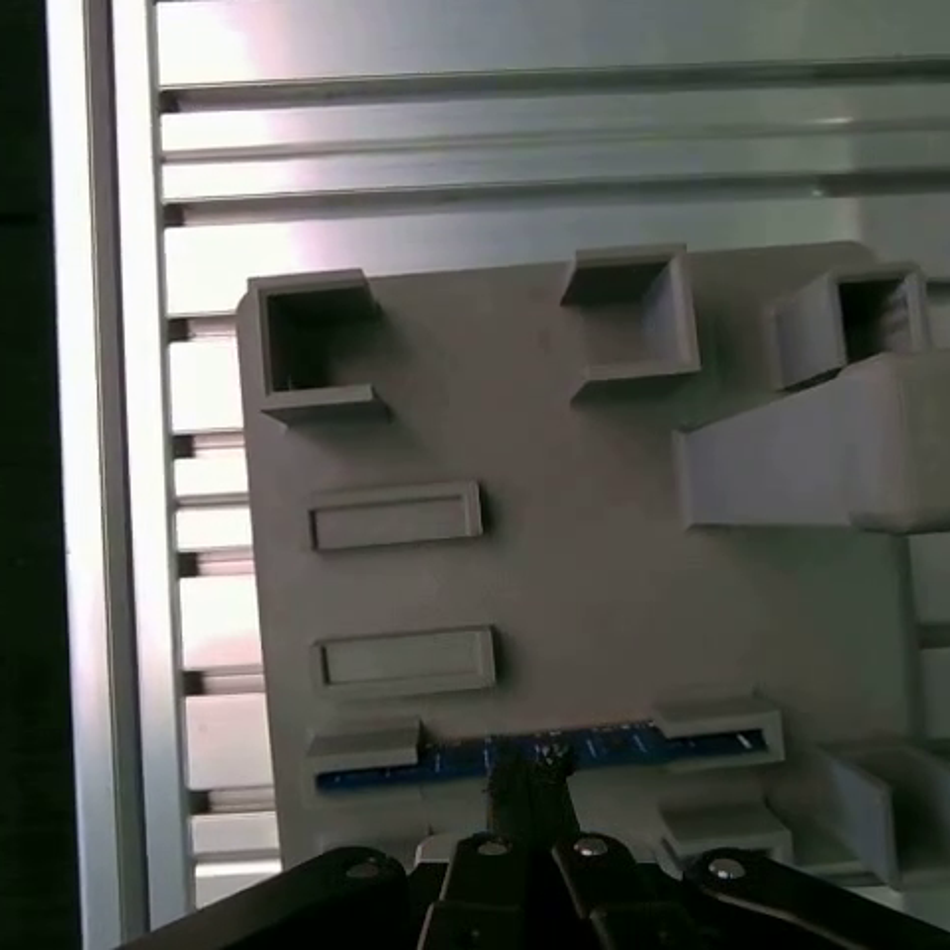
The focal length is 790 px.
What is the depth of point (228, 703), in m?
0.26
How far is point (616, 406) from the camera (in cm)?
26.1
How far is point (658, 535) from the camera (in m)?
0.26
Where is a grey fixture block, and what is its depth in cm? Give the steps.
Pixel: (408, 513)
Edge pixels: (309, 523), (480, 507)
Span in the image = sqrt((480 - 309)**2 + (523 - 507)**2) = 172 px
Physical span ~ 5.5 cm
Distance = focal length * physical span / span in the image = 790 * 5.5 / 172 = 25.3 cm
